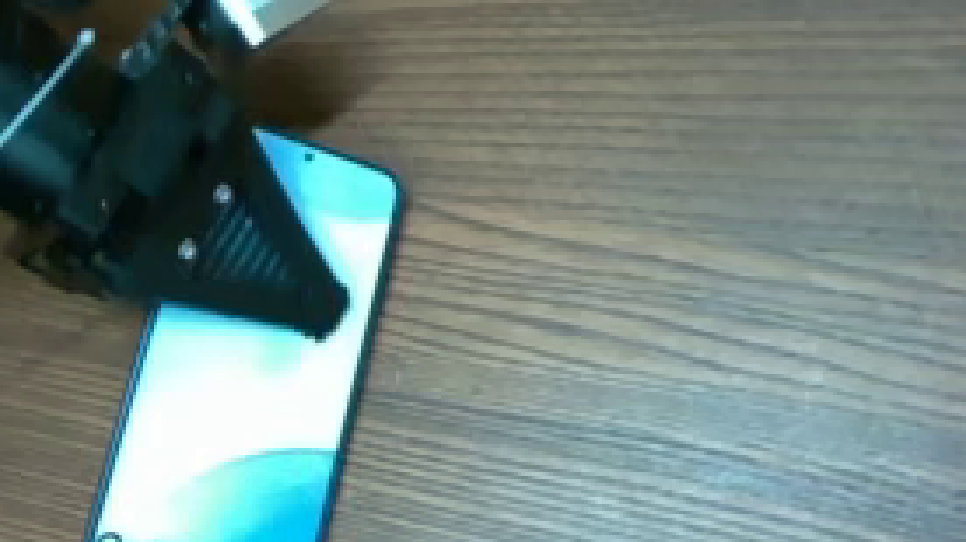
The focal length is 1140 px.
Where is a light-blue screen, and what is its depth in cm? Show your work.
Position in the image: (236, 424)
Edges: (146, 353), (350, 401)
Size in pixels = √((350 − 146)² + (401 − 353)²) = 210 px
Actual size ≈ 7.0 cm
Distance = focal length × actual size ÷ size in pixels = 1140 × 7.0 ÷ 210 = 38.0 cm
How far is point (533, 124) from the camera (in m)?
0.43
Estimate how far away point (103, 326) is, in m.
0.43
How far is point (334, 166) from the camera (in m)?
0.41
